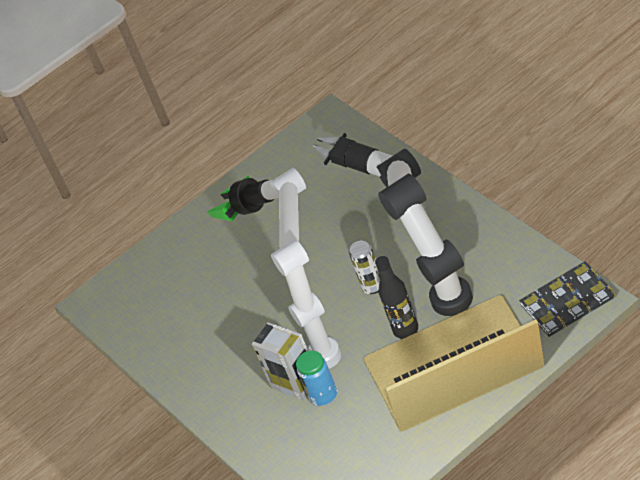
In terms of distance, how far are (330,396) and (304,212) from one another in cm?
59.3

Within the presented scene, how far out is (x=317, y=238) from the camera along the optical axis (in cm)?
472.0

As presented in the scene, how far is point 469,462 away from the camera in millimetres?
4980

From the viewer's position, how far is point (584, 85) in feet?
18.913

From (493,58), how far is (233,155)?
82.2 centimetres

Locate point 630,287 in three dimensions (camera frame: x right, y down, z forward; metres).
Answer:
(0.809, 0.124, 5.222)

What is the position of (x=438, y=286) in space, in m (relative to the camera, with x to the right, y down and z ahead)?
(0.261, 0.102, 4.414)

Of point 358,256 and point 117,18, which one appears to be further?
point 117,18

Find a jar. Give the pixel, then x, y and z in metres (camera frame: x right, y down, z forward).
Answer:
[316, 378], at (-0.008, 0.297, 4.304)

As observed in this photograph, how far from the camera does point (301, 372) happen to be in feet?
14.112

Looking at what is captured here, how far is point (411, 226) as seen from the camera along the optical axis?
14.255ft

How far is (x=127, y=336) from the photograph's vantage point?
4.666 m

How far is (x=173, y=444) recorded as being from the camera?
5.263 m

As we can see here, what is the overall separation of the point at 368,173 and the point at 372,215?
4.28 inches

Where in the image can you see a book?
(567, 298)

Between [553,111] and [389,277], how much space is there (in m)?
1.565

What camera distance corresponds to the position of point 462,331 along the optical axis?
14.440 ft

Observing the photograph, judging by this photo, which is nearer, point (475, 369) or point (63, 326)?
point (475, 369)
